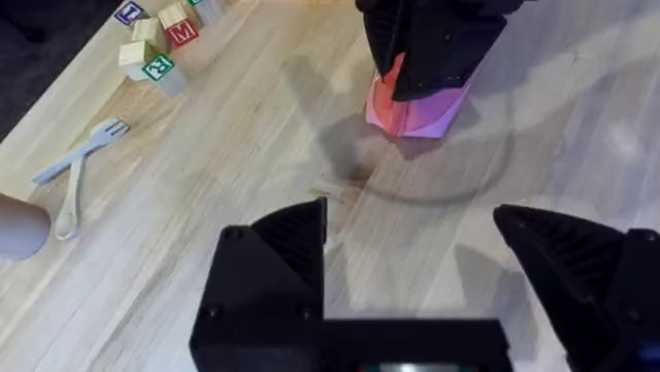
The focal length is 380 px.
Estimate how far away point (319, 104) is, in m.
0.394
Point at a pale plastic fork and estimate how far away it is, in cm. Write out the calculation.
Position in the image: (113, 128)
Opposite edges: (37, 183), (121, 122)
Span in the image = sqrt((121 - 37)^2 + (183 - 122)^2) = 104 px
Real span: about 11.3 cm
Distance from the camera = focal length * real span / span in the image = 380 * 11.3 / 104 = 41.3 cm
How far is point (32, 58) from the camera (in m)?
1.680
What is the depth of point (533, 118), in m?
0.354
